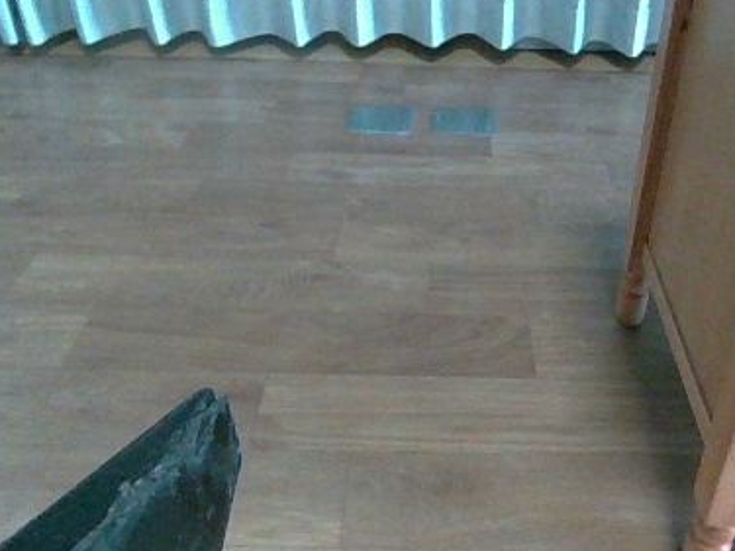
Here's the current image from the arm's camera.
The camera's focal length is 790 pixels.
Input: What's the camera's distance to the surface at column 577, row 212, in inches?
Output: 49.3
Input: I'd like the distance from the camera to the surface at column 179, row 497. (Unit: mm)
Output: 86
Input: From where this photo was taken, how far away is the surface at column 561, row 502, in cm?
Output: 75.5
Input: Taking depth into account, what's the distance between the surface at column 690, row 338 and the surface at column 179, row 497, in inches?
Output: 28.8
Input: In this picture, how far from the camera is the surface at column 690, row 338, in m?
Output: 0.734
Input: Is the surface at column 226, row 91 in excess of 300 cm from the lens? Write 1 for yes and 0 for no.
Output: 0
